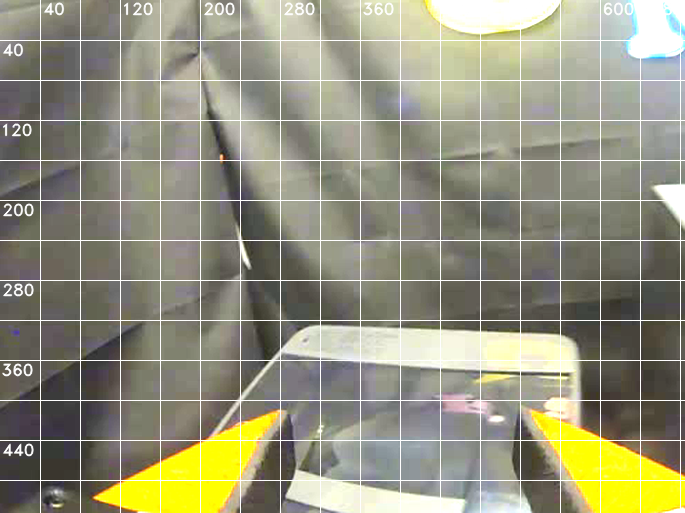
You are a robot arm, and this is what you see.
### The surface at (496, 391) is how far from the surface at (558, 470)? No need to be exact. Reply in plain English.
They're about 358 mm apart.

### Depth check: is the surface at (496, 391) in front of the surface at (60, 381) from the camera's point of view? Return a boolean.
true

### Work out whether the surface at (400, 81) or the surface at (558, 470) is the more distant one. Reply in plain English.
That's the surface at (400, 81).

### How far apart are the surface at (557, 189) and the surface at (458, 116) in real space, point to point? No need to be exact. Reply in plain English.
~258 mm

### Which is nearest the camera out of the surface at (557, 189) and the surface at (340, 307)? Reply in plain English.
The surface at (557, 189) is closest.

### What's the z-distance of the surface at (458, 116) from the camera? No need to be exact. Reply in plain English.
About 814 mm from the camera.

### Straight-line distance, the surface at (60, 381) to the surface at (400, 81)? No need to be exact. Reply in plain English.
~926 mm

